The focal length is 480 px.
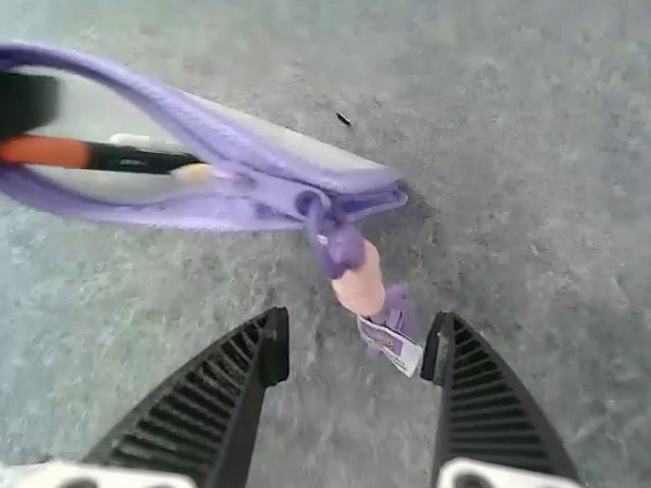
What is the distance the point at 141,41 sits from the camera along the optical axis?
0.413m

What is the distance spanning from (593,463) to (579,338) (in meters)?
0.061

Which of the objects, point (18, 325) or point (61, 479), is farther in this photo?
point (18, 325)

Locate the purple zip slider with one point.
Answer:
(341, 247)

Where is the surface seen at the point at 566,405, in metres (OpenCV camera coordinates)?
(0.123, 0.082, 0.245)

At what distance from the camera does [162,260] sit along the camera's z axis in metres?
0.329

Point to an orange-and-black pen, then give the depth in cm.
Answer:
[75, 152], 16.5 cm

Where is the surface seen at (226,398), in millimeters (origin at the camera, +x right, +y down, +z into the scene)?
(-20, 31, 96)

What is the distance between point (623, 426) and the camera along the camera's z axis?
0.237 m

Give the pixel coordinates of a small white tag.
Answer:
(390, 348)

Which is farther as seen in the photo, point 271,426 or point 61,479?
point 271,426

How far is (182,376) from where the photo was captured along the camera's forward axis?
0.325ft

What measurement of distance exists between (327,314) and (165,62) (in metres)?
0.254

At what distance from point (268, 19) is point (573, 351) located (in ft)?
1.067

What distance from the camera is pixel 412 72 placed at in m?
0.341

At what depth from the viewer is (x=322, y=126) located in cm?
34.1

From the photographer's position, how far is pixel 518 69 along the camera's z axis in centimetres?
32.4

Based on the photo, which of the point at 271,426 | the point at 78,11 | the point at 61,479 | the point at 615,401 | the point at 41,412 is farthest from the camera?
the point at 78,11

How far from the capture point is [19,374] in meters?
0.321

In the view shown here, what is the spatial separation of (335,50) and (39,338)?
29.1 cm
